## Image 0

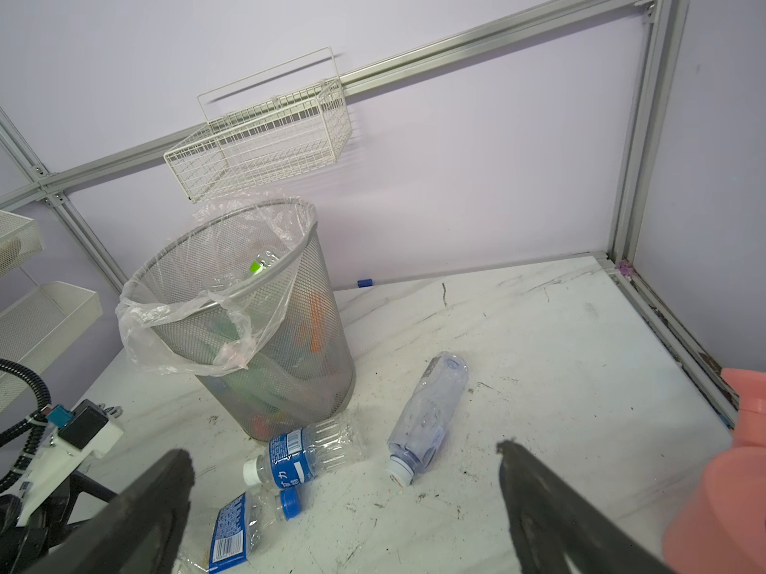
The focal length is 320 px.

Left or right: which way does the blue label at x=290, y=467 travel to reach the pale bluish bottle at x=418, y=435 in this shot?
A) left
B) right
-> B)
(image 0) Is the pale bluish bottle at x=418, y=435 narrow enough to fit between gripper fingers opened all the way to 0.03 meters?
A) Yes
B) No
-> B)
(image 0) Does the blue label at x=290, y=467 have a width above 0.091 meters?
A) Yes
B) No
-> B)
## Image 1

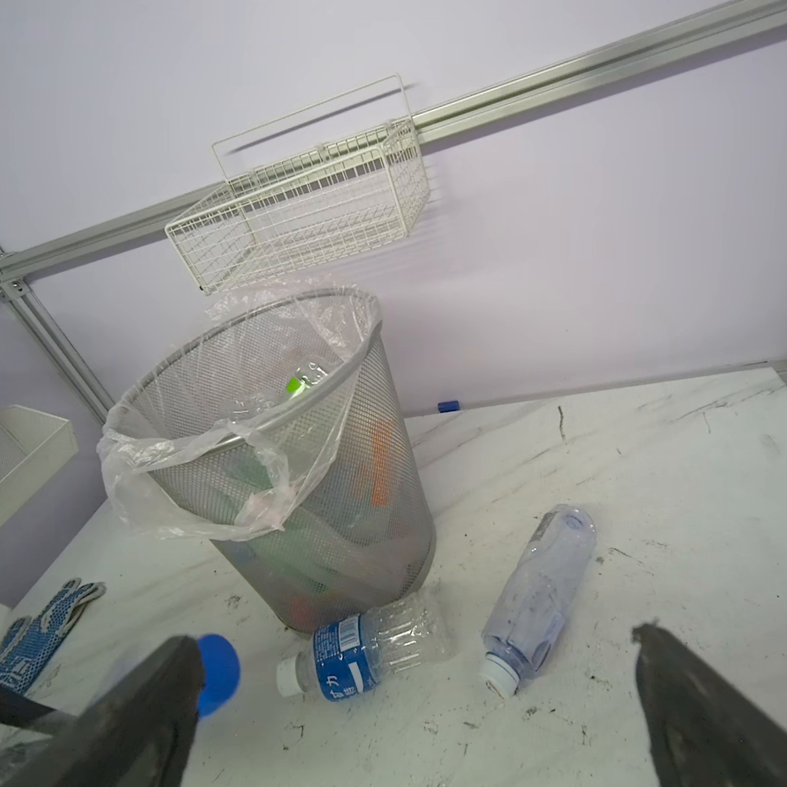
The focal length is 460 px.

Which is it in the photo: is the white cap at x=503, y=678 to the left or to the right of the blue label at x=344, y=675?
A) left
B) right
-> B)
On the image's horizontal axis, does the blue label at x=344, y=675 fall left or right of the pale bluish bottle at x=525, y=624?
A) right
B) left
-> B)
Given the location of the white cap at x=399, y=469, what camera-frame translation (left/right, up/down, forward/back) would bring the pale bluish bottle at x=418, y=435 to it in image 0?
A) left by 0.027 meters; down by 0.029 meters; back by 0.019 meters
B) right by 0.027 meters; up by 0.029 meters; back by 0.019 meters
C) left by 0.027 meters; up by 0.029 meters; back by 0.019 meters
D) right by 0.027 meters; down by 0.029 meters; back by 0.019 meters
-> A)
